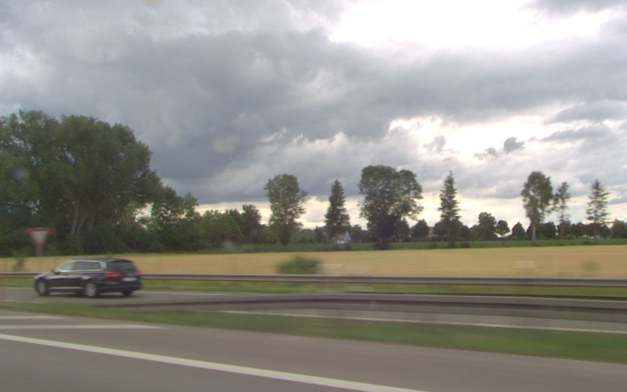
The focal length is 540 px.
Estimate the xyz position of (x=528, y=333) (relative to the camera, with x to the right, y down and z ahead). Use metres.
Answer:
(4.12, 2.51, 9.90)

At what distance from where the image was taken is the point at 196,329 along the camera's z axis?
11.1m

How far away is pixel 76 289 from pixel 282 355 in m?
15.4

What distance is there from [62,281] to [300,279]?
9130 millimetres

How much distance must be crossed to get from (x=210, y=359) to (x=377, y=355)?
2470 millimetres

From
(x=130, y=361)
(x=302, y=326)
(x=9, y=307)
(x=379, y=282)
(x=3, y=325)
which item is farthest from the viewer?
(x=379, y=282)

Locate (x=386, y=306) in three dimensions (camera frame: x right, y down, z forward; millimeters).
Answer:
(1346, 1944, 9687)

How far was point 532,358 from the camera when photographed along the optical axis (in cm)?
738

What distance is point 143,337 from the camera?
33.0 ft

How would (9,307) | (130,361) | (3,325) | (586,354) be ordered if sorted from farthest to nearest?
1. (9,307)
2. (3,325)
3. (130,361)
4. (586,354)

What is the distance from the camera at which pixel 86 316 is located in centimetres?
1376

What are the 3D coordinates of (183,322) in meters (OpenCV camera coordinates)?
(-2.89, 2.72, 12.07)

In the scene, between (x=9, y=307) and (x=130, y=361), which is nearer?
(x=130, y=361)

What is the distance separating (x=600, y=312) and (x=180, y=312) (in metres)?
10.0

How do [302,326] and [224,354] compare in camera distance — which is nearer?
[224,354]

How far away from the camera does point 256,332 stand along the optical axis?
34.7 ft

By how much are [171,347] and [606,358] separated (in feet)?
22.0

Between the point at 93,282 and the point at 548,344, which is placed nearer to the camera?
the point at 548,344

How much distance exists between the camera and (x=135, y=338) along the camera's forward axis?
33.0 feet

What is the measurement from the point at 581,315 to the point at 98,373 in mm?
6832

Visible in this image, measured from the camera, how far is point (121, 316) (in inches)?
524

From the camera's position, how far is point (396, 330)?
979 cm

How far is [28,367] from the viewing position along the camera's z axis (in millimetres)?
7557
